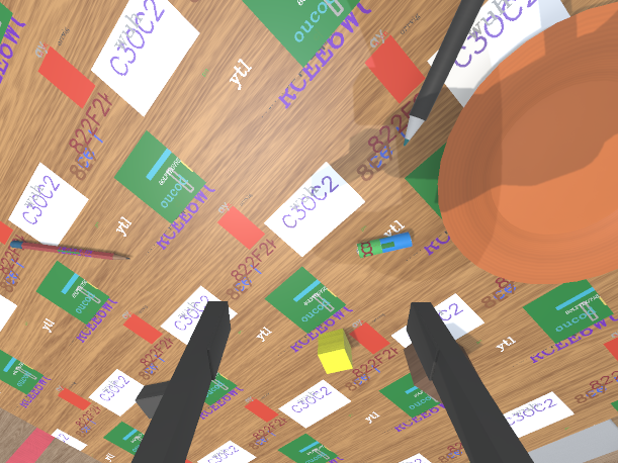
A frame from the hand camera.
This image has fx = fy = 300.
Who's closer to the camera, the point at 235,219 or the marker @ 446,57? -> the marker @ 446,57
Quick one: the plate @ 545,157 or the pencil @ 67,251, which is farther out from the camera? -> the pencil
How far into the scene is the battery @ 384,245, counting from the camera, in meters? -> 0.279 m
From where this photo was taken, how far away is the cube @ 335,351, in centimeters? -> 31.5 cm
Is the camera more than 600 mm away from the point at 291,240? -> no
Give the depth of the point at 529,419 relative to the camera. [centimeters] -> 38.2 cm
